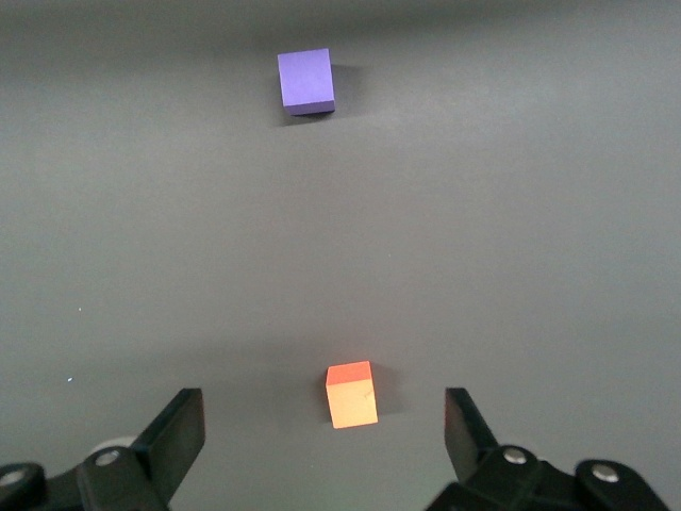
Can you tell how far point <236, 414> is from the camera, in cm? Its depth is about 61.4 centimeters.
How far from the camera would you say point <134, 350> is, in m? 0.601 meters from the camera.
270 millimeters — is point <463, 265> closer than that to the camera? No
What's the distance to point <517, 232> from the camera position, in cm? 57.0 centimeters.
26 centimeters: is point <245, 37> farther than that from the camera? Yes
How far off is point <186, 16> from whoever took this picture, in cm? It's about 53.4 centimeters away.
